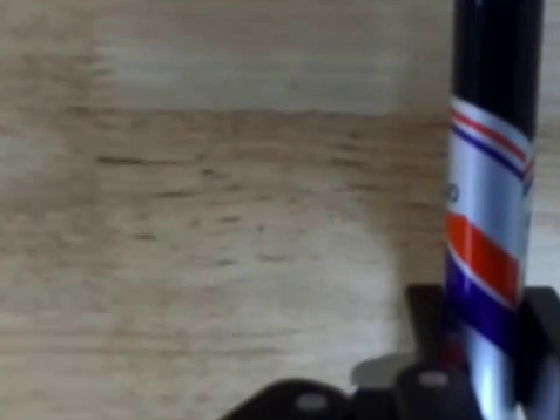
Checking: how far is pixel column 167, row 345 from my camera right now?
Options: 221 millimeters | 377 millimeters
221 millimeters
I'd like the distance from the camera to pixel column 310, row 253.
Options: 141 millimeters | 209 millimeters | 94 millimeters | 63 millimeters
209 millimeters
If I'm looking through this camera, how far away is pixel column 478, row 65?
Options: 148 millimeters | 265 millimeters
148 millimeters
what depth is pixel column 540, row 290 at
Options: 160 millimeters | 76 millimeters
160 millimeters
Checking: how far is pixel column 119, row 266 from my camera right now?
Options: 215 millimeters | 884 millimeters | 436 millimeters | 106 millimeters
215 millimeters
Determine whether pixel column 524, row 34 is positioned at a distance of less than 300 millimeters from the camera.
Options: No | Yes
Yes
